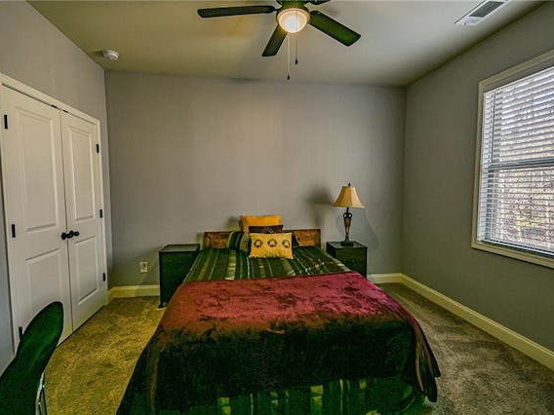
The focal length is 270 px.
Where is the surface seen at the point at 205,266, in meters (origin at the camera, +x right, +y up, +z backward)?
(-0.71, -0.58, -2.62)

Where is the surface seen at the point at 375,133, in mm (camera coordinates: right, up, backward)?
(1381, 1029, -3759)

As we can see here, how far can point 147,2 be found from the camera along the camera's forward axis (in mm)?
2024

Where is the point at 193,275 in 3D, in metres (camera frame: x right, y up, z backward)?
(-0.74, -0.60, -2.36)

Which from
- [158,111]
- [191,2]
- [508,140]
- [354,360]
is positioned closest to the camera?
[354,360]

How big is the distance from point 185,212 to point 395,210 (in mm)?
2925

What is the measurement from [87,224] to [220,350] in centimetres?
226

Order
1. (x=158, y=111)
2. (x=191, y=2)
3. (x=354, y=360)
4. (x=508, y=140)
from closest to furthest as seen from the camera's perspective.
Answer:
(x=354, y=360) < (x=191, y=2) < (x=508, y=140) < (x=158, y=111)

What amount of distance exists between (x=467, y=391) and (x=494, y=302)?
3.44ft

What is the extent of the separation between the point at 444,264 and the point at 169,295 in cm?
319

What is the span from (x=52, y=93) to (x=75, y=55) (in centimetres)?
61

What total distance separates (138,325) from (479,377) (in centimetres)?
294

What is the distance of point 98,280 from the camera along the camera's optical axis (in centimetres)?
301

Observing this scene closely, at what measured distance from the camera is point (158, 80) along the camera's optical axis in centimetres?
329

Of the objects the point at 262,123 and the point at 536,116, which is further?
the point at 262,123

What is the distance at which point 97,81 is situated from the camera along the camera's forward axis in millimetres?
3026

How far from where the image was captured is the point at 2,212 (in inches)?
71.2

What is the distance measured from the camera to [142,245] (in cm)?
339

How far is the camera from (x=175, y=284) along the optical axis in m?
3.07

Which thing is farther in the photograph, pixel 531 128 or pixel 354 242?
pixel 354 242

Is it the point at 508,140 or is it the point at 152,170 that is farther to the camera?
the point at 152,170

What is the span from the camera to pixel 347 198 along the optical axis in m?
3.36

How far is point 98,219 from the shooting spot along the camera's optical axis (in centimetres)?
301
